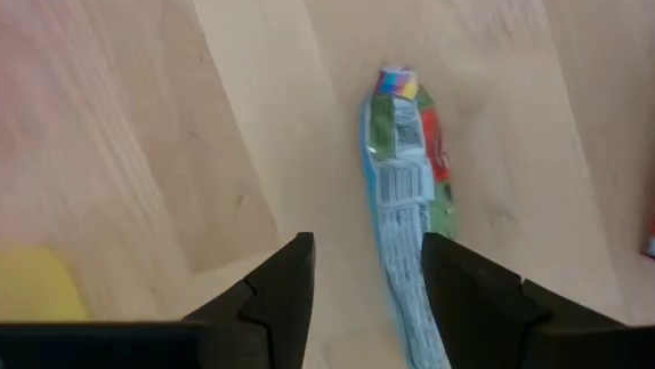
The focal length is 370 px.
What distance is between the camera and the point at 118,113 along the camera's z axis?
0.564ft

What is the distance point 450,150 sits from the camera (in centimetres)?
16.1

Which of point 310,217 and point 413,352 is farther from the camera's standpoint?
point 310,217

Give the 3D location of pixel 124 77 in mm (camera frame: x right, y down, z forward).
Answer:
(-93, -49, 169)

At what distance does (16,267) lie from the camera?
0.595 feet

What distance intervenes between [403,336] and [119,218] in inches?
5.60

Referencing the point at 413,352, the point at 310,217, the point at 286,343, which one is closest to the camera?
the point at 286,343

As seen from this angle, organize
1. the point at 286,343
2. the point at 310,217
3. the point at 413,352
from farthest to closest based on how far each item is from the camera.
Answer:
the point at 310,217 > the point at 413,352 > the point at 286,343

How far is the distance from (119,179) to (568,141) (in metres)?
0.204

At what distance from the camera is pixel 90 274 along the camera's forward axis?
0.607 ft

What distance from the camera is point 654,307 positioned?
0.162 metres

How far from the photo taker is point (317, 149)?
166 millimetres

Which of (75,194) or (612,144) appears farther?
(75,194)

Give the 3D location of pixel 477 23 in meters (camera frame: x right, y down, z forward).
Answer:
(0.063, -0.067, 0.152)

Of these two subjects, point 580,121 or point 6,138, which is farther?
point 6,138

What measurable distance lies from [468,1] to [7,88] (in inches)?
8.41

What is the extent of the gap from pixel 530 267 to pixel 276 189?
12.0 cm

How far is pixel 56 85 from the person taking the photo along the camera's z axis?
173 millimetres

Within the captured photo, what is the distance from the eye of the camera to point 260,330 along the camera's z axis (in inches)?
2.15

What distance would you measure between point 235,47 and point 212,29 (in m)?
0.013

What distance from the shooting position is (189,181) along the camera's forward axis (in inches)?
6.83

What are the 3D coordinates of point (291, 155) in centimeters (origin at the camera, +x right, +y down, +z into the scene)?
(-1.6, -1.3, 16.7)

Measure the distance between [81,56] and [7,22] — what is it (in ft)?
0.124
